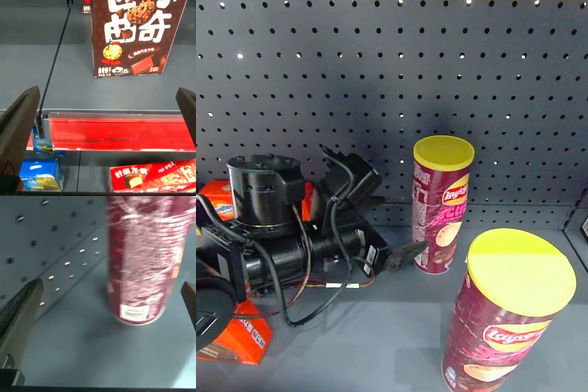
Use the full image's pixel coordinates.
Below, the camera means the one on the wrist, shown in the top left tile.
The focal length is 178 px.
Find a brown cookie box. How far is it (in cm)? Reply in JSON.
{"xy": [138, 35], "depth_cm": 19.4}
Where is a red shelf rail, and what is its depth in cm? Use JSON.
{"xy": [114, 133], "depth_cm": 20.1}
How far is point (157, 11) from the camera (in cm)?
17.7
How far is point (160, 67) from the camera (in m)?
0.229
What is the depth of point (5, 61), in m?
0.262
